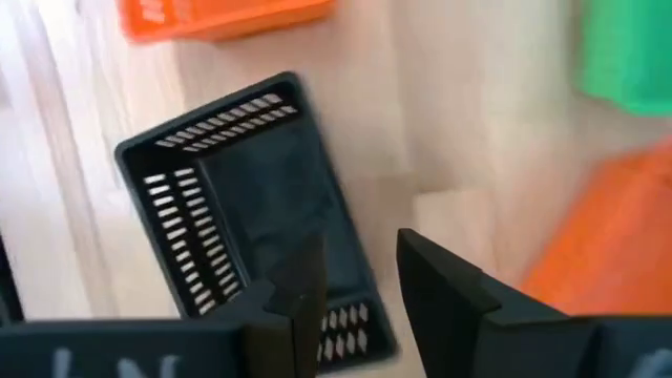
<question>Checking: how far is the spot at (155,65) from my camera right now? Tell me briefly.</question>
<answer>Roughly 22.1cm.</answer>
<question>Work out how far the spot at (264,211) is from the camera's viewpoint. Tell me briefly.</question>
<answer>About 22.3cm from the camera.</answer>
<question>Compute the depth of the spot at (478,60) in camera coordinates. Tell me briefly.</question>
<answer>18.4cm.</answer>
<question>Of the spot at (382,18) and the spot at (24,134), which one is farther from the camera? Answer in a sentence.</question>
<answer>That's the spot at (24,134).</answer>
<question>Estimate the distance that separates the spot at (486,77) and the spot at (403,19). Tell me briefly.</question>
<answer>approx 5.6cm</answer>
